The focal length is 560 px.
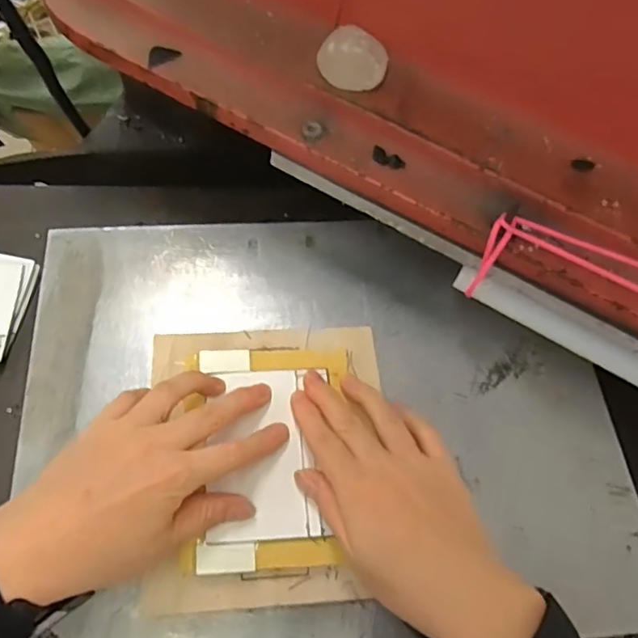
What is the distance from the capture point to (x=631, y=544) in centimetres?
38.7

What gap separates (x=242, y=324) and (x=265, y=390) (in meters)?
0.076

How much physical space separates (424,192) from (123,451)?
0.255m

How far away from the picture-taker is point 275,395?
37.9 centimetres

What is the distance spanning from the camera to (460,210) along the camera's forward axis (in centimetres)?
38.3

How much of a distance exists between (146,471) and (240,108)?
260mm

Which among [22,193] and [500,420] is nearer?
[500,420]

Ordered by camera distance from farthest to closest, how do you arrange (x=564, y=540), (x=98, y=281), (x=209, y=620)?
(x=98, y=281), (x=564, y=540), (x=209, y=620)

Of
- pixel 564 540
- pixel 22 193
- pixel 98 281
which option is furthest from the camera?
pixel 22 193

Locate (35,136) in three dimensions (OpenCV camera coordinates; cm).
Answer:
(-56.1, -36.1, 108.1)

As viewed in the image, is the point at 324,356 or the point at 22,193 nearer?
the point at 324,356

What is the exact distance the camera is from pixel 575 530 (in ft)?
1.265

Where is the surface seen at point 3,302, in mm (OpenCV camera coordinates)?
(-252, -14, 438)

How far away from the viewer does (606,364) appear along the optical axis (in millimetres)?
385

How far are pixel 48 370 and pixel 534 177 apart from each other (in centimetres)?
36.4

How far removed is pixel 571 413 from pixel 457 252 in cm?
14.9

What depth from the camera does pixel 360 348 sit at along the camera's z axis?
1.352 ft

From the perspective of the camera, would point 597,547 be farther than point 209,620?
Yes

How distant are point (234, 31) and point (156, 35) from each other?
0.199 ft

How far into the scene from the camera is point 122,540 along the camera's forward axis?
0.930ft

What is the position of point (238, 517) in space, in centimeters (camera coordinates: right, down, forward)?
(-4.8, 11.9, 33.5)

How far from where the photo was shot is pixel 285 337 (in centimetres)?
41.3

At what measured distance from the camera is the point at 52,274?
0.432 m
